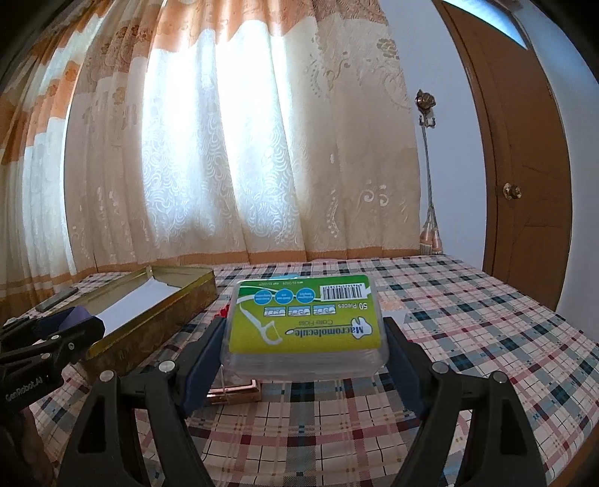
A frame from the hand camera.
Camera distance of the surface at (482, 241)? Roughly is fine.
~24 in
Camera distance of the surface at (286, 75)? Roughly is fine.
~18 in
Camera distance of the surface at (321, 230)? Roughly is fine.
~22 in
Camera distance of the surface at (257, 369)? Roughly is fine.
~4 in
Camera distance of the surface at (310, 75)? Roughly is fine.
~17 in
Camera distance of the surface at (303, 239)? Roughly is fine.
~22 in
